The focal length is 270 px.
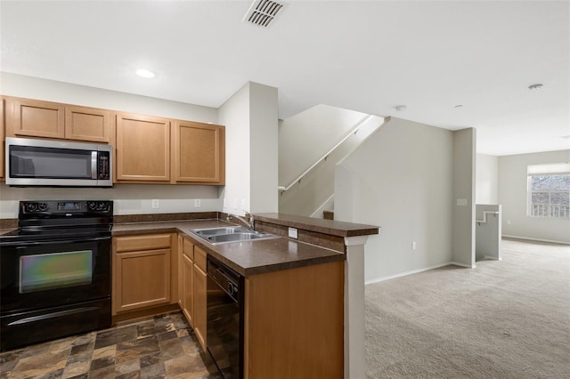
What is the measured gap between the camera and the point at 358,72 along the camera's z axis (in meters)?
2.64

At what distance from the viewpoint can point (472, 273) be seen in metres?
4.52

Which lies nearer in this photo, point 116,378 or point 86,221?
point 116,378

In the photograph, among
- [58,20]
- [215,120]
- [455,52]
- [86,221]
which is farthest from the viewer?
[215,120]

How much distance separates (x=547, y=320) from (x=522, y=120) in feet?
9.99

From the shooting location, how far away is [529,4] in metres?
1.71

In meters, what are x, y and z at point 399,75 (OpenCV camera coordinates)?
(1.14, -1.14, 2.71)

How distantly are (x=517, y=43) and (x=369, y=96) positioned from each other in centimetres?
143

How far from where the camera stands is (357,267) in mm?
1760

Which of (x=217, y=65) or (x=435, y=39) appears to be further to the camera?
(x=217, y=65)

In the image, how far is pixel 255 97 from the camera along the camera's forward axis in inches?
111

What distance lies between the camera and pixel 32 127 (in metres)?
2.54

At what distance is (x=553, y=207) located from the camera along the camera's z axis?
7.24m

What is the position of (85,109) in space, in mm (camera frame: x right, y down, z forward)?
(-2020, -805, 2754)

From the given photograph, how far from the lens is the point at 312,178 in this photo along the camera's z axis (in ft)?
16.4

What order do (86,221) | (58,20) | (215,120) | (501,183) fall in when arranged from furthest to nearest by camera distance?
(501,183), (215,120), (86,221), (58,20)

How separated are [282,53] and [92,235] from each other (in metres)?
2.36

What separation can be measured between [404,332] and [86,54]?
379cm

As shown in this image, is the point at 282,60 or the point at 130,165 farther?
the point at 130,165

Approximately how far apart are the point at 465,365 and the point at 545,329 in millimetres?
1327

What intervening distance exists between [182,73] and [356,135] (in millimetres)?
3405

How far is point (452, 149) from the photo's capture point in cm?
505

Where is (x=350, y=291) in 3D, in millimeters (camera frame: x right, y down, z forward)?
(417, 650, 1736)
